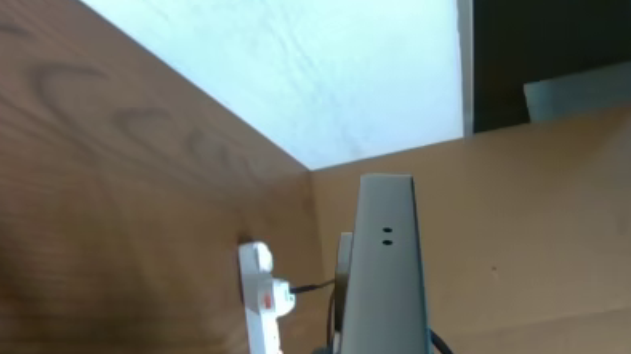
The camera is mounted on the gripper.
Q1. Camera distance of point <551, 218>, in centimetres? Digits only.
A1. 100.5

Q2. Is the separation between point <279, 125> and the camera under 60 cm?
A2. no

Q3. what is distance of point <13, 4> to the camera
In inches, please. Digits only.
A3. 17.4

